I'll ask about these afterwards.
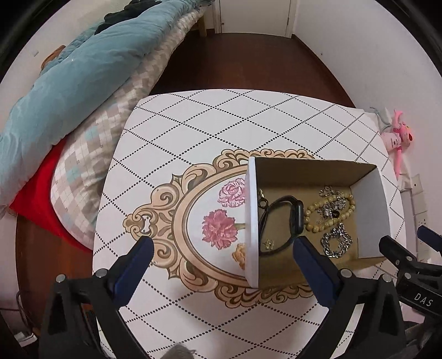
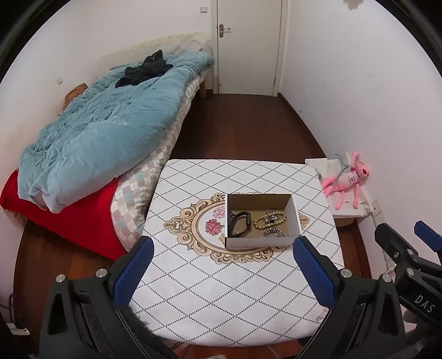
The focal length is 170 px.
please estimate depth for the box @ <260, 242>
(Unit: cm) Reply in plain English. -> Somewhere near 36.6 centimetres.
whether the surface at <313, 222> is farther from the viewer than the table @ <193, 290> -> Yep.
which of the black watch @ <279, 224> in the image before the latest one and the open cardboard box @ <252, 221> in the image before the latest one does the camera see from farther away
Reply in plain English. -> The black watch.
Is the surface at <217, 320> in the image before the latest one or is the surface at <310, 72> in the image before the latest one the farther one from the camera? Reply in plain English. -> Farther: the surface at <310, 72> in the image before the latest one
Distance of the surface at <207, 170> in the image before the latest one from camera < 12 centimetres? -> Nope.
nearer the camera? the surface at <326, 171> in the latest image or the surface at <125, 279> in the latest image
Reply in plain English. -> Going with the surface at <125, 279> in the latest image.
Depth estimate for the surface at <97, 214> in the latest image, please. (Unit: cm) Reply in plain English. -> Approximately 41.2 centimetres.
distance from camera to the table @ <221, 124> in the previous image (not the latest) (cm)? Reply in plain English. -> Approximately 26.1 centimetres.
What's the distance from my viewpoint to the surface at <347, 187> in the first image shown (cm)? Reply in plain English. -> 20.9 centimetres or so.
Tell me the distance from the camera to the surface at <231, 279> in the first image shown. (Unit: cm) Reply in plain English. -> The camera is 18.0 centimetres from the surface at <231, 279> in the first image shown.
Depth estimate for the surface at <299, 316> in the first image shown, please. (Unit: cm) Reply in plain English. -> It's 15.4 centimetres away.
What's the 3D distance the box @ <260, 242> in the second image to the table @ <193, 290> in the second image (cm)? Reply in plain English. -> That's roughly 19.2 centimetres.
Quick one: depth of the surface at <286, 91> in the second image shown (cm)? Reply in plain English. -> That's 183.9 centimetres.
